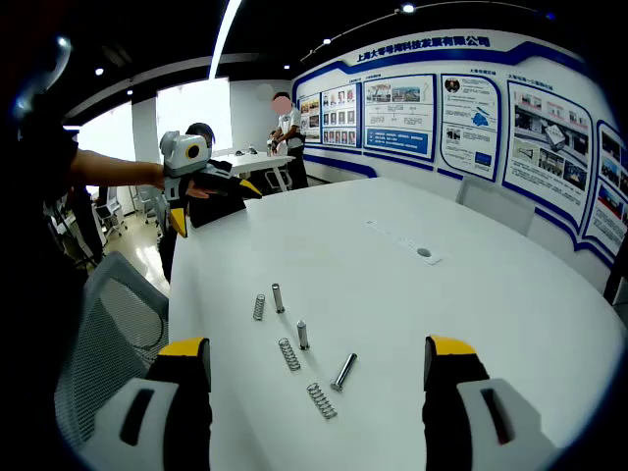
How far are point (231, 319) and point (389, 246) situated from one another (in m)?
0.410

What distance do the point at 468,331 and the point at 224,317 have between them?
43.5 cm

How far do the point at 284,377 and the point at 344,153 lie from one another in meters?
3.506

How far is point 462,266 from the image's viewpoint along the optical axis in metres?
0.429

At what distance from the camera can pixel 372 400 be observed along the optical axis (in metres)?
0.199

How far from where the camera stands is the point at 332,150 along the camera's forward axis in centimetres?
353.0

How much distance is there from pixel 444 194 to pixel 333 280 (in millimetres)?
2160

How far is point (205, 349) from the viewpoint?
8.9 centimetres

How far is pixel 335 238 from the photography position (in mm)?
560

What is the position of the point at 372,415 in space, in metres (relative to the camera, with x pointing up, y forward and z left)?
(-0.210, 0.180, -0.067)

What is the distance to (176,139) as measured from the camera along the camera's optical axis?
9.83 inches

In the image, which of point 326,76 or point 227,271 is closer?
point 227,271

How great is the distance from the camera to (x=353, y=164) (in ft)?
10.411

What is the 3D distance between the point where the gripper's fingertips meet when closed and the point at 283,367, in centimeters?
17.4

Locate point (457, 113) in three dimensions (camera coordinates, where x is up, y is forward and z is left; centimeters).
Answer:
(130.3, 141.3, -140.9)

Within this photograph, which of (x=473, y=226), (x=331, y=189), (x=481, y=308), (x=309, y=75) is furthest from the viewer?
(x=309, y=75)

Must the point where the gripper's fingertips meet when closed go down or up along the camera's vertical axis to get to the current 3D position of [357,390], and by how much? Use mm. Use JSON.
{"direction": "down", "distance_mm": 128}

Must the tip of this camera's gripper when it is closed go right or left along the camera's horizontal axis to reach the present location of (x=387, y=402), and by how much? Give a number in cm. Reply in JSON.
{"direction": "right", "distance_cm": 8.4}

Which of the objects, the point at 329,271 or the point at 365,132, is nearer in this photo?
the point at 329,271

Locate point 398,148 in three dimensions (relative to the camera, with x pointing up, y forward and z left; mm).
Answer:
(1193, 2283, -1030)

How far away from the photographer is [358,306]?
349mm

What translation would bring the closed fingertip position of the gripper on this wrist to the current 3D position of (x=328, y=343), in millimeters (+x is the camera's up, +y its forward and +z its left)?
(-89, 159, -12)

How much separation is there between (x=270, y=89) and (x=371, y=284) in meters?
5.192

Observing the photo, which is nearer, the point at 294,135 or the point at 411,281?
the point at 411,281

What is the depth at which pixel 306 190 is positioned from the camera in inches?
38.38

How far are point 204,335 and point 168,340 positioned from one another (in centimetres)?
10.6

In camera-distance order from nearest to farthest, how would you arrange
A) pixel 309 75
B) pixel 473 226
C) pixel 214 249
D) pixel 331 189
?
pixel 214 249
pixel 473 226
pixel 331 189
pixel 309 75
